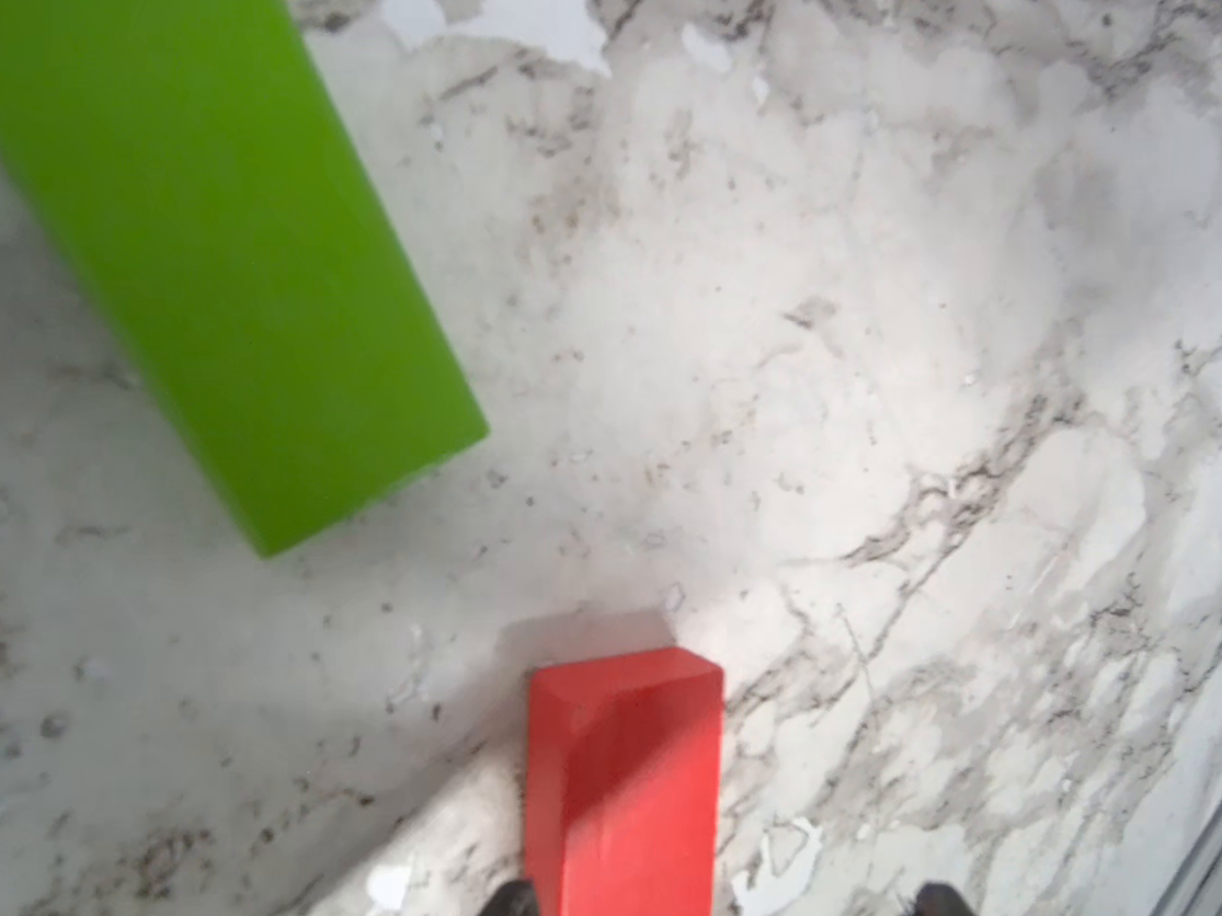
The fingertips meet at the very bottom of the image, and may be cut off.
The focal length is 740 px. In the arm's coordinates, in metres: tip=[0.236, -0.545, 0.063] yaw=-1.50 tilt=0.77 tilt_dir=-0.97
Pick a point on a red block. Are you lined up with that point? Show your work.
Red block: pixel (625, 717)
Going straight down, the gripper lands at: (613, 825)
Offset right in the picture ~ 0.002 m
Offset up in the picture ~ 0.016 m
Picture right, in the arm's axes = (cos(yaw), sin(yaw)) = (cos(-1.50), sin(-1.50)) = (0.071, -0.997)
Picture up, in the arm's axes = (-sin(yaw), cos(yaw)) = (0.997, 0.071)
Move = offset right * picture right + offset up * picture up = 0.002 * (0.071, -0.997) + 0.016 * (0.997, 0.071) = (0.016, -0.001) m
Goal = tip + move = (0.236, -0.545) + (0.016, -0.001) = (0.252, -0.546) m
Distance to move = sqrt(0.016**2 + (-0.001)**2) = 0.016 m
Lined up (within 0.02 m)? 0.016 < 0.02, so yes
